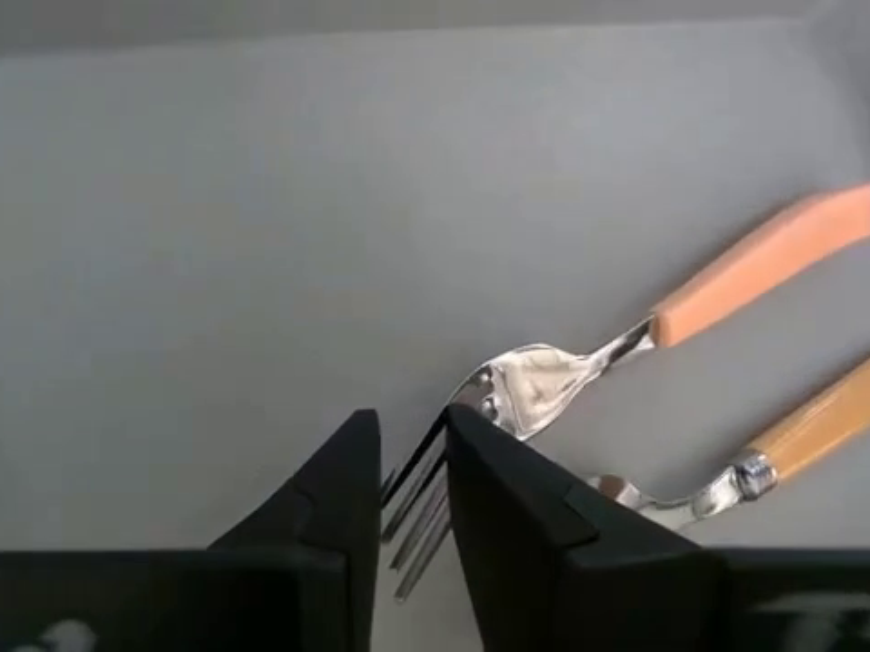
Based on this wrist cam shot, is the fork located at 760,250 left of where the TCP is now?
no
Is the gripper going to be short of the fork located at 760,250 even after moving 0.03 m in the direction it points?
yes
